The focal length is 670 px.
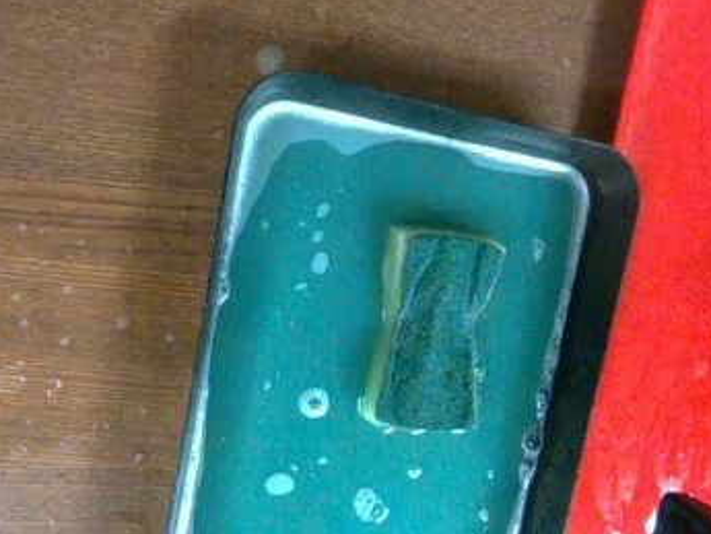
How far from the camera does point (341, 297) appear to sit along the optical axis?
0.32 metres

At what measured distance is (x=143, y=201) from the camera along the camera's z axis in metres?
0.31

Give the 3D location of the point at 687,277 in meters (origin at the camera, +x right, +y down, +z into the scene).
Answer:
(0.180, 0.006, 0.371)

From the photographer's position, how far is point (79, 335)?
302 millimetres

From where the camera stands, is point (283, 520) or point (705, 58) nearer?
point (283, 520)

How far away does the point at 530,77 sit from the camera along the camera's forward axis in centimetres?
34.6

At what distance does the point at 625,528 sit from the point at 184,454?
24.7cm

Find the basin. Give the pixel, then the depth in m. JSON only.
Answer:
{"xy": [283, 401], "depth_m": 0.318}

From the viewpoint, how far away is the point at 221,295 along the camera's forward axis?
1.014 ft

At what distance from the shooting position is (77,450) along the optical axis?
0.30 meters

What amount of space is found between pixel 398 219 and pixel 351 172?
0.03 m

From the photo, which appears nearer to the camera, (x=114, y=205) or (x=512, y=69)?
(x=114, y=205)

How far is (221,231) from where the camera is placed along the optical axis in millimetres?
309

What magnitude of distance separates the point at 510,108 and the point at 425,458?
0.18 meters

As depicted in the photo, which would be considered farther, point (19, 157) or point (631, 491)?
point (631, 491)

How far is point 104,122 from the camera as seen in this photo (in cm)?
30.0

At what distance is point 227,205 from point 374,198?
0.07 metres

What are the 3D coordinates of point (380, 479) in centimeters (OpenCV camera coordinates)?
(1.2, 10.6, 33.1)
